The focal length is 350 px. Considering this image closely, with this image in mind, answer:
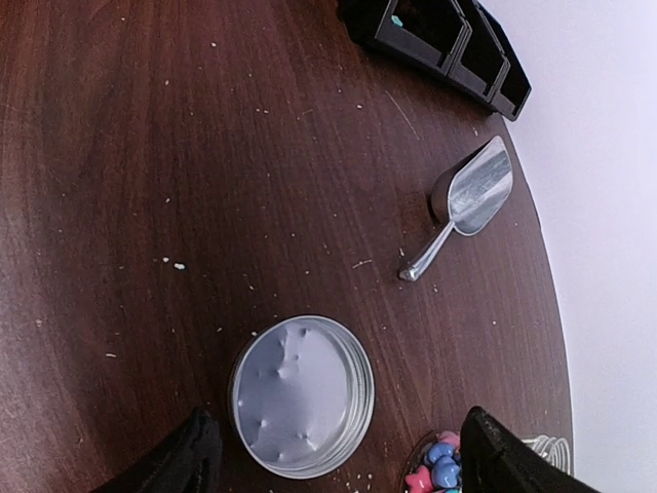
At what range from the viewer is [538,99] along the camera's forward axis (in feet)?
1.685

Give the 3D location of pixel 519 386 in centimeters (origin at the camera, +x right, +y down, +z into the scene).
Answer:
(22.1, 16.9, 35.0)

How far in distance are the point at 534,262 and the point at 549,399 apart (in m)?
0.212

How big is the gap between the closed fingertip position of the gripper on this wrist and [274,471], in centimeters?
7.6

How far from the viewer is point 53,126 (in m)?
0.119

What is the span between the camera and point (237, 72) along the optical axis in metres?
0.197

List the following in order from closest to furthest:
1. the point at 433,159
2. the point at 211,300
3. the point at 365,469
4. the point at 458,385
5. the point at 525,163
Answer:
the point at 211,300 < the point at 365,469 < the point at 458,385 < the point at 433,159 < the point at 525,163

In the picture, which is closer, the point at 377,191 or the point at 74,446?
the point at 74,446

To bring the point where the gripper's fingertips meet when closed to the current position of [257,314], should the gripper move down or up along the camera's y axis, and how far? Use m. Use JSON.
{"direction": "up", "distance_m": 0.019}

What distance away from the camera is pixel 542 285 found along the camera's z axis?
474 millimetres

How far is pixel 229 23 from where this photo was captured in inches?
7.92

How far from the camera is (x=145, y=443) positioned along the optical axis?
11.7 cm

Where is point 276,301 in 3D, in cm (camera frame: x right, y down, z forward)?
(-3.0, 3.0, 17.9)

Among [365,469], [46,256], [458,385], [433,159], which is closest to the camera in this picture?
[46,256]

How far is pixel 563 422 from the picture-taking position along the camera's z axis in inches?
17.95

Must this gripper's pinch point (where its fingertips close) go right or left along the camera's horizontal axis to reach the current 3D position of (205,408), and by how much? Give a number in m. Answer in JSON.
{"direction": "left", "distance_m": 0.060}

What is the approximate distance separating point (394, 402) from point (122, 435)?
16.7 centimetres

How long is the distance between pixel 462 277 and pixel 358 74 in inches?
8.11

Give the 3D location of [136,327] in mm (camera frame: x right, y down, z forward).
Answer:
(-85, 35, 130)

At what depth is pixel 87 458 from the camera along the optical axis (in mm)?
99

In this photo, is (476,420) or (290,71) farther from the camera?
(290,71)

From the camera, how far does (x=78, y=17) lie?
0.430ft

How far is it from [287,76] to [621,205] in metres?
0.555

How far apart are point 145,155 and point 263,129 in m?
0.075

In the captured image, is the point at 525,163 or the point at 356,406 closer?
the point at 356,406

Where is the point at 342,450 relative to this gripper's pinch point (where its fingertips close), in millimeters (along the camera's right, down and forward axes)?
(3, 60, 79)

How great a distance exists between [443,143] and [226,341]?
30.1 centimetres
